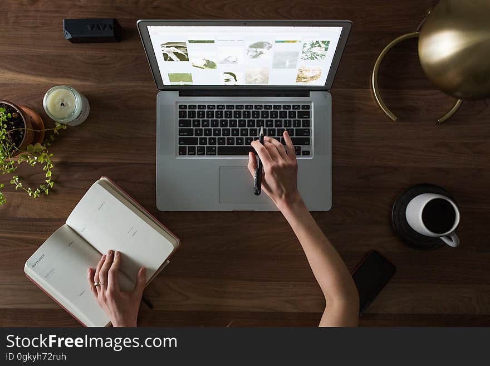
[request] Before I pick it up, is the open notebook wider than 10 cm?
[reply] Yes
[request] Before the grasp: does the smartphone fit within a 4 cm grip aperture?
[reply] No
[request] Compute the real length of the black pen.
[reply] 13.6 cm
